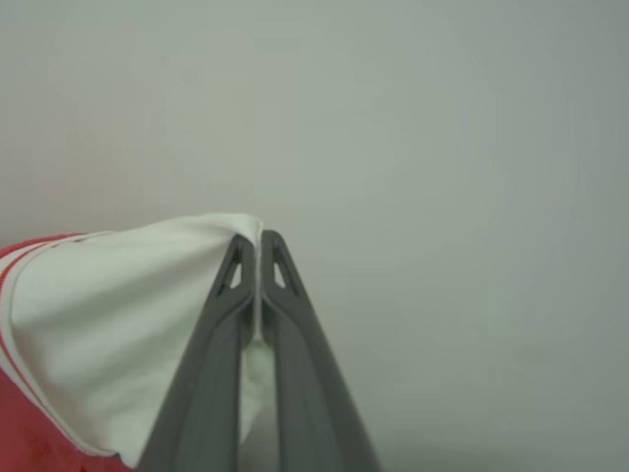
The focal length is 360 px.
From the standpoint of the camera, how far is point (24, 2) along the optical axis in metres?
0.171

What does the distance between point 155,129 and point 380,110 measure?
14.5cm

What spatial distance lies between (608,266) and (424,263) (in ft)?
0.479

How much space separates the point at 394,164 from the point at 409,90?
4.7cm

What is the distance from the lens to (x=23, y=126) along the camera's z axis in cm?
20.4

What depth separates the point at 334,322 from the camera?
0.314m

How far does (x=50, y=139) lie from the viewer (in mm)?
211

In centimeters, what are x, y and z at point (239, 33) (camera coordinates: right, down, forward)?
(-4.3, -11.7, 19.7)

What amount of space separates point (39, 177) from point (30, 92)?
5.9 centimetres

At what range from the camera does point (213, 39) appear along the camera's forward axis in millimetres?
196

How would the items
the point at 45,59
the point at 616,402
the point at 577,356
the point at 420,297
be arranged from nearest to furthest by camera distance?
the point at 45,59 → the point at 420,297 → the point at 577,356 → the point at 616,402

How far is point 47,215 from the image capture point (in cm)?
23.7

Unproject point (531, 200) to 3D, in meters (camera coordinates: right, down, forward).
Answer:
(0.150, -0.025, 0.274)

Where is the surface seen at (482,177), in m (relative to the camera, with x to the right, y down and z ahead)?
(0.112, -0.040, 0.261)

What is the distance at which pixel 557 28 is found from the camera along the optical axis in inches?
8.61

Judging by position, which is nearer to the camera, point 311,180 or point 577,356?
point 311,180

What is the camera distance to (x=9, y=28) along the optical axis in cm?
17.6

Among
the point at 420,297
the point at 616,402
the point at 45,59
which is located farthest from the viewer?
the point at 616,402

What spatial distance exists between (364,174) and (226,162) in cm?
9.4

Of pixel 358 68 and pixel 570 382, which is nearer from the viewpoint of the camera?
pixel 358 68

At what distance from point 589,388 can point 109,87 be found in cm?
49.5

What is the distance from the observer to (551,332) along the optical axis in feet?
1.122
